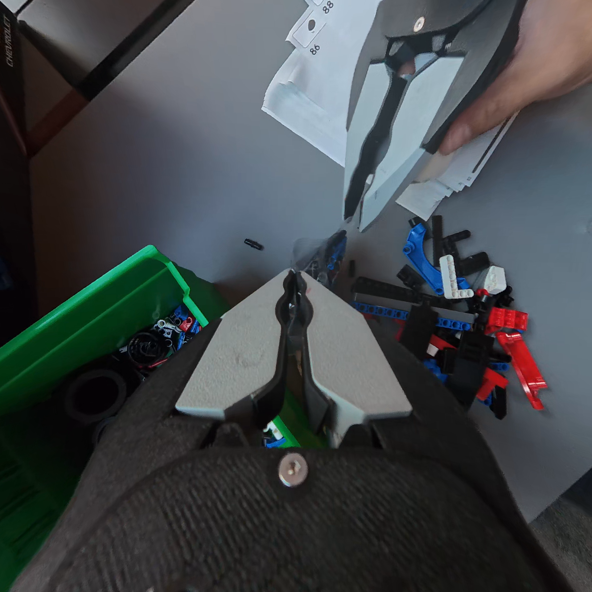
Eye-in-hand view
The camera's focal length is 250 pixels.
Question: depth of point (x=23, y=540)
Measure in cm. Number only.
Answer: 16.9

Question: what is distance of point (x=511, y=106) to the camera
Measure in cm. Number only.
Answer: 14.6

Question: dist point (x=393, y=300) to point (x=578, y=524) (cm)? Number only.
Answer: 140.9

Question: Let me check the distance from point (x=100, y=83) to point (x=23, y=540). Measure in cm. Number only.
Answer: 38.9

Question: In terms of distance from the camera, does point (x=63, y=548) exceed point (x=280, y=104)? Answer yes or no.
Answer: no

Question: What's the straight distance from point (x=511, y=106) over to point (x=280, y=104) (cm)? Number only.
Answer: 18.3

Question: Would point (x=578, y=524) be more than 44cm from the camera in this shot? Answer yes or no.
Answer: yes

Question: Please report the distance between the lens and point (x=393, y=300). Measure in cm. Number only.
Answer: 21.8

